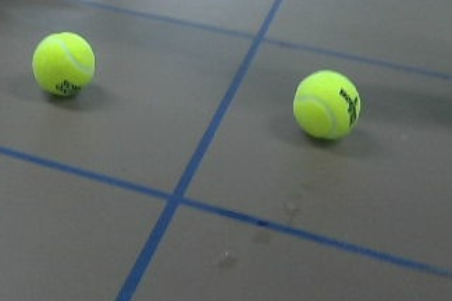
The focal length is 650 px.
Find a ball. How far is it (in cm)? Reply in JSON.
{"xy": [64, 62], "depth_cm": 73.5}
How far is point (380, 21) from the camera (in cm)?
105.7
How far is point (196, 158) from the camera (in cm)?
66.8
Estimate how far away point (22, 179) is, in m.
0.647
